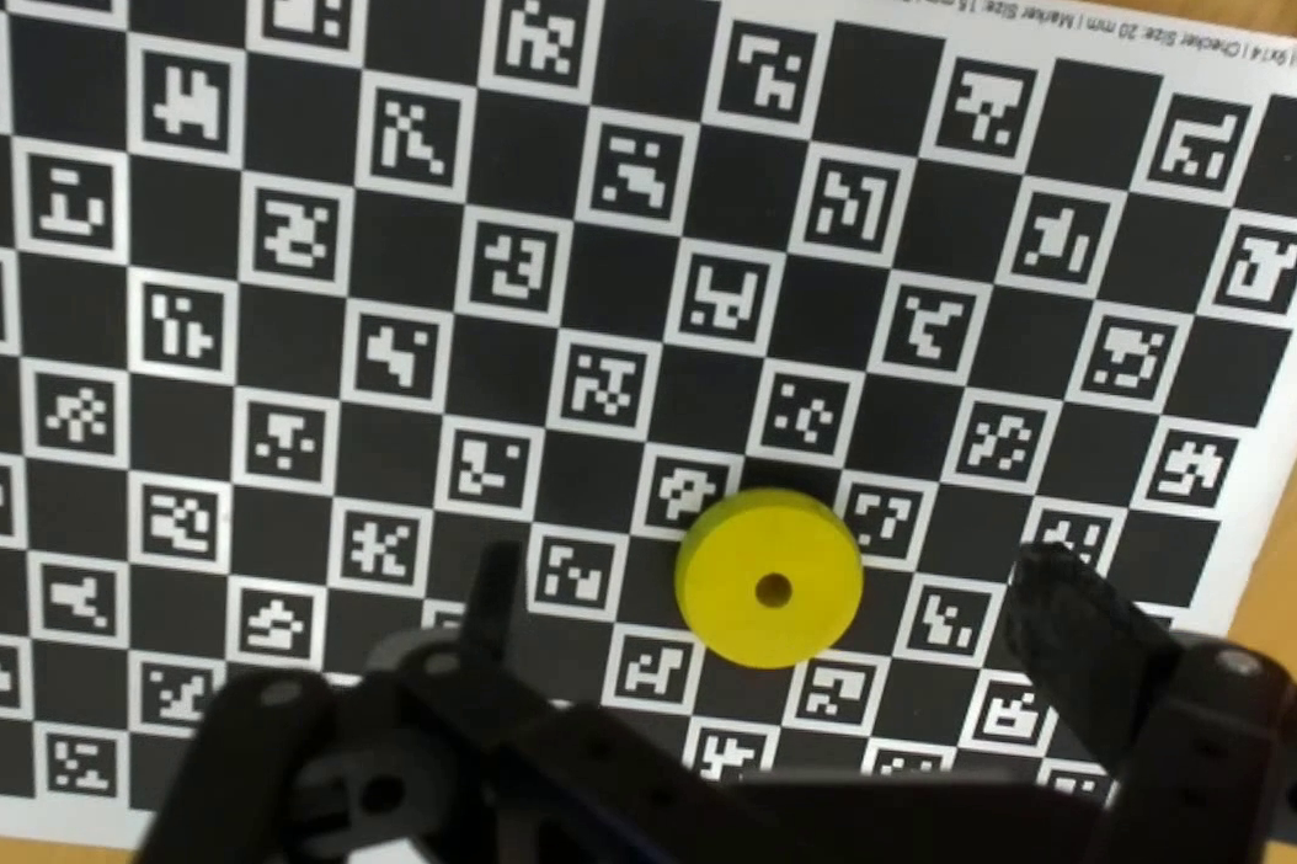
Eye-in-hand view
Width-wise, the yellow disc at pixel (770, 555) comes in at 3.6 cm.
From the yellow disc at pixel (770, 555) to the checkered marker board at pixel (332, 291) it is 9.6 cm.
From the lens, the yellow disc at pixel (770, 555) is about 17.4 cm away.
